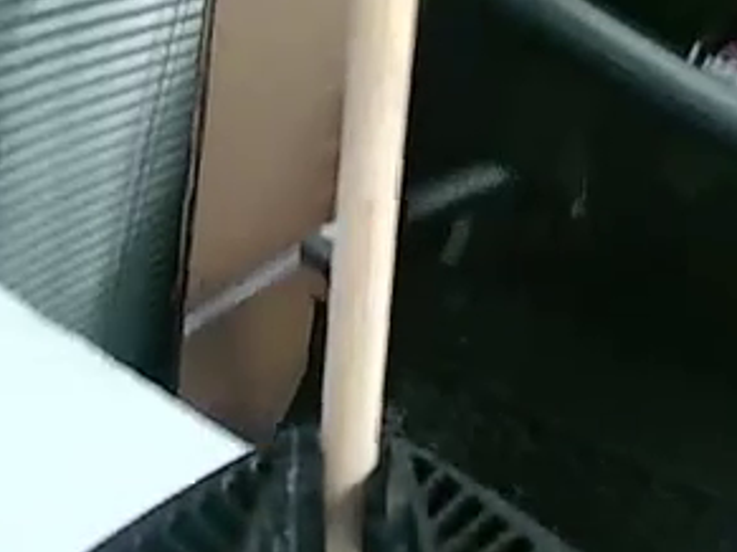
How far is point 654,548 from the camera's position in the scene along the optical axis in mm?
671

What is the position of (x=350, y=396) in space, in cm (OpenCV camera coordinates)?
(-0.2, 1.4, 13.0)

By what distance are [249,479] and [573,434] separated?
22.70 inches

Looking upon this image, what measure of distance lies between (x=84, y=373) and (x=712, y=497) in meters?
0.362

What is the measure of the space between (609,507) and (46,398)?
36.1 centimetres

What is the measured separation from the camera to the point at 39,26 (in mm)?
968

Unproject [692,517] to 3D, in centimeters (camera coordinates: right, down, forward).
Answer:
(18.5, 13.8, 65.2)

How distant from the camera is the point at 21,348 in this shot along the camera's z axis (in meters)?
0.479

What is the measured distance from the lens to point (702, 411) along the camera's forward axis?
0.625 meters

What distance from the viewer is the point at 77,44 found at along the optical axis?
3.334ft

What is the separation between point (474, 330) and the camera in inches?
27.27

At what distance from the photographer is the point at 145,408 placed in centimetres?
47.1

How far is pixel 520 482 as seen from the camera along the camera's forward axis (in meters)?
0.709

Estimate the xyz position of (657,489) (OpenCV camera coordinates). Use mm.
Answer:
(167, 124, 658)

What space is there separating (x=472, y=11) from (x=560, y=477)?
284 mm

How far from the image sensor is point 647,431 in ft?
2.132

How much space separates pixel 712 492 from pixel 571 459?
0.085 metres
